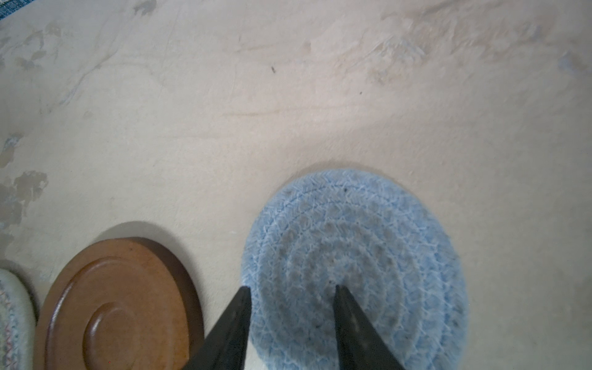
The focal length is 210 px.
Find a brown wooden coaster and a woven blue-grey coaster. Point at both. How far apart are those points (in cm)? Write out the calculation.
Brown wooden coaster: pixel (120, 315), depth ≈ 12.3 cm
Woven blue-grey coaster: pixel (342, 228), depth ≈ 10.3 cm
Offset across the image ≈ 13.6 cm
Depth offset = 12.3 - 10.3 = 2.0 cm
Straight-line distance = sqrt(offset across the image^2 + depth offset^2) = sqrt(13.6^2 + 2.0^2) = 13.7 cm
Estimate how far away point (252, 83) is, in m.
0.135
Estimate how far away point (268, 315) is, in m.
0.106
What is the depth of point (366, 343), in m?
0.064
